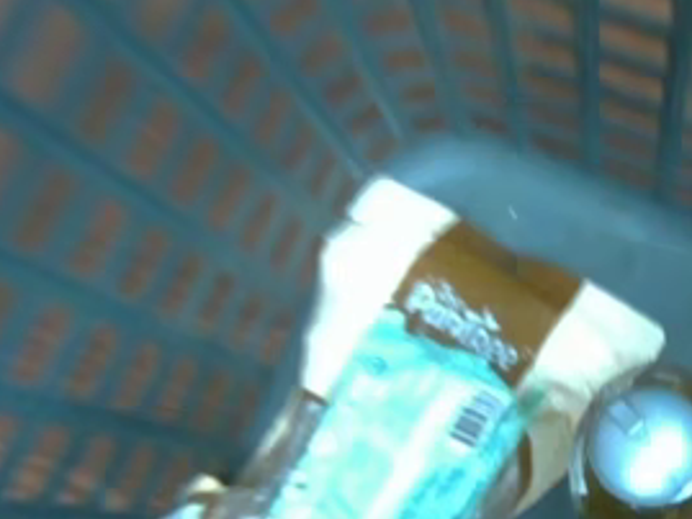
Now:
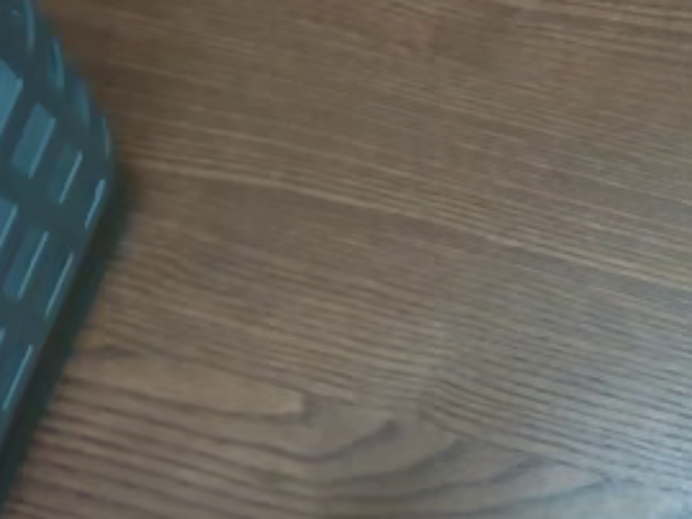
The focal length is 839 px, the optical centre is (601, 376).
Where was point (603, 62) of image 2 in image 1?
out of view
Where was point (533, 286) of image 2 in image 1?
out of view
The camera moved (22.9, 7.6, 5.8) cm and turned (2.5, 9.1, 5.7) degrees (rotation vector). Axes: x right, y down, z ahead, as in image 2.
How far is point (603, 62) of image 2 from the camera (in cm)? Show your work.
Match in image 1: out of view, so can't triangulate
Estimated depth ≈ 40.4 cm
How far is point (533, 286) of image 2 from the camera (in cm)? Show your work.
Match in image 1: out of view, so can't triangulate
Estimated depth ≈ 37.4 cm
